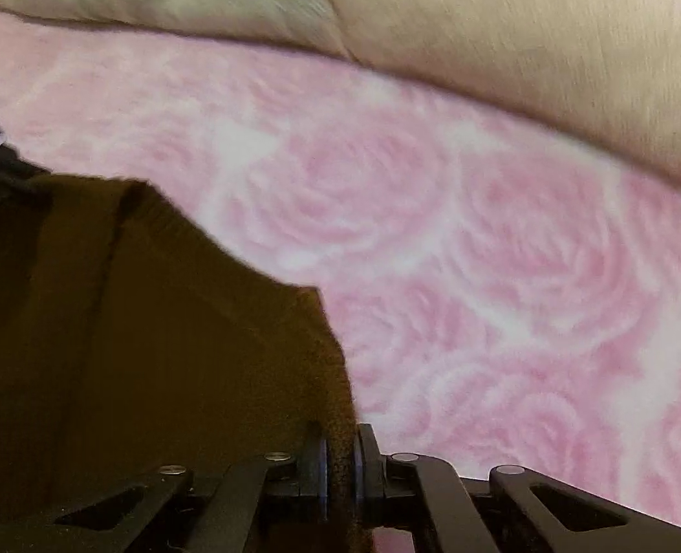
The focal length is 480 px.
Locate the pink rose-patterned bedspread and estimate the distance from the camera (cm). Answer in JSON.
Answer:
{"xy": [535, 260], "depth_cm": 25.6}

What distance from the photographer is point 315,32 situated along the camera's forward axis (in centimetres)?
35.2

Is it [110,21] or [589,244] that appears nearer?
[589,244]

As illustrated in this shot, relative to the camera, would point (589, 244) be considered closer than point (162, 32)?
Yes

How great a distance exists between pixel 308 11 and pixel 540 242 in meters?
0.255

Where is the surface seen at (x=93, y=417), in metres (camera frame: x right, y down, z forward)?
(-0.119, 0.066, 0.200)

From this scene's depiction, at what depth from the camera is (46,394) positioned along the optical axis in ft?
0.677

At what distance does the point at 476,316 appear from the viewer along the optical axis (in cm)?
24.3

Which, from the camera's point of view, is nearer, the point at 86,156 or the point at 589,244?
the point at 589,244

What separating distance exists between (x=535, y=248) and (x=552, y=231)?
0.059 ft

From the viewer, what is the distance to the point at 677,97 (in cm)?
24.2

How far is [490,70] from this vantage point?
0.980 ft

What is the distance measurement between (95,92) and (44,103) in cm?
7.6

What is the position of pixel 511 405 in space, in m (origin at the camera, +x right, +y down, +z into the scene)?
(0.084, 0.062, 0.216)

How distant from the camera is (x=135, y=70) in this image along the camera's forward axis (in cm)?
41.4

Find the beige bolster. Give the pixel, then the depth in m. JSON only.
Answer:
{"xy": [600, 34], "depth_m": 0.259}

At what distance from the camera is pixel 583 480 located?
0.624 ft

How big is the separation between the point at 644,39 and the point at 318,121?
0.244 meters

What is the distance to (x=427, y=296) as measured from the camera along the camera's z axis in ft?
0.830
